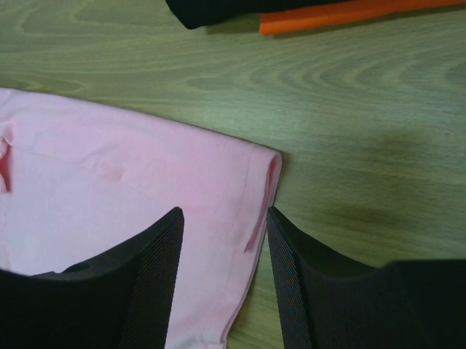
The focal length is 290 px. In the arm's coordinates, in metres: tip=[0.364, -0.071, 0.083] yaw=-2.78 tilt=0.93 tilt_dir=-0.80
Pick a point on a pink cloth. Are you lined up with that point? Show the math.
Pink cloth: pixel (92, 172)
Where the gripper would land, going straight down: (267, 199)
Gap right in the image ≈ -0.201 m
Gap up in the image ≈ 0.017 m
Image right, in the arm's axes = (cos(yaw), sin(yaw)) = (cos(-2.78), sin(-2.78)) = (-0.935, -0.354)
Image up, in the arm's axes = (-sin(yaw), cos(yaw)) = (0.354, -0.935)
Move = gap right × image right + gap up × image up = -0.201 × (-0.935, -0.354) + 0.017 × (0.354, -0.935) = (0.194, 0.055) m
Goal = tip + move = (0.364, -0.071) + (0.194, 0.055) = (0.558, -0.016) m
Distance to move = √(0.194² + 0.055²) = 0.202 m
Lined up (within 0.02 m)? 0.202 ≥ 0.02, so no
